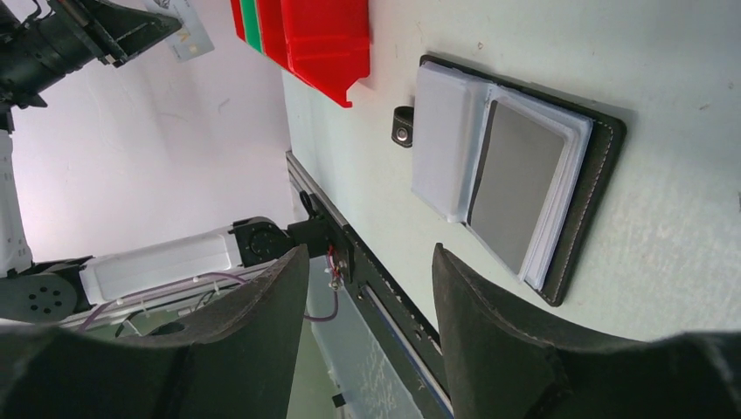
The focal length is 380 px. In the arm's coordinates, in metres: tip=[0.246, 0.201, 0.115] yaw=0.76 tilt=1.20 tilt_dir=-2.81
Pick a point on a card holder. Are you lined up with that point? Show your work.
Card holder: pixel (604, 167)
Spot straight below the gripper: (549, 208)
Error right in the picture ≈ 0.018 m
Error up in the picture ≈ 0.027 m
Picture right, in the arm's axes = (cos(yaw), sin(yaw)) = (cos(0.76), sin(0.76)) = (0.725, 0.689)
Picture up, in the arm's axes = (-sin(yaw), cos(yaw)) = (-0.689, 0.725)
Move = error right × picture right + error up × picture up = 0.018 × (0.725, 0.689) + 0.027 × (-0.689, 0.725) = (-0.006, 0.032) m
New position = tip + move = (0.246, 0.201) + (-0.006, 0.032) = (0.240, 0.233) m
Length of the move = √((-0.006)² + 0.032²) = 0.033 m
Lined up (within 0.02 m)? 0.033 ≥ 0.02, so no
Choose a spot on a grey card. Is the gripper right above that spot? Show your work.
Grey card: pixel (516, 183)
Spot straight below the gripper: (549, 208)
Error right in the picture ≈ -0.023 m
Error up in the picture ≈ 0.003 m
Picture right, in the arm's axes = (cos(yaw), sin(yaw)) = (cos(0.76), sin(0.76)) = (0.725, 0.689)
Picture up, in the arm's axes = (-sin(yaw), cos(yaw)) = (-0.689, 0.725)
Move = error right × picture right + error up × picture up = -0.023 × (0.725, 0.689) + 0.003 × (-0.689, 0.725) = (-0.019, -0.014) m
New position = tip + move = (0.246, 0.201) + (-0.019, -0.014) = (0.227, 0.187) m
Length of the move = √((-0.019)² + (-0.014)²) = 0.024 m
Lined up (within 0.02 m)? 0.024 ≥ 0.02, so no
